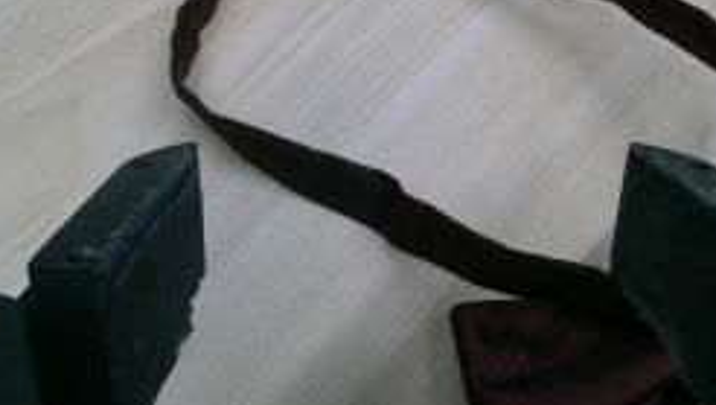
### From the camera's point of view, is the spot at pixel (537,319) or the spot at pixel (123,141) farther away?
spot at pixel (123,141)

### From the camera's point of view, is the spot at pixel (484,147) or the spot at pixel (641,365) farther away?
spot at pixel (484,147)

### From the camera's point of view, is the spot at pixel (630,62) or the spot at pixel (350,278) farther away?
spot at pixel (630,62)

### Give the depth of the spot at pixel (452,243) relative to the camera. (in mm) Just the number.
152

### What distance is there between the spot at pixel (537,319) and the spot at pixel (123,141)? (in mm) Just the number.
113

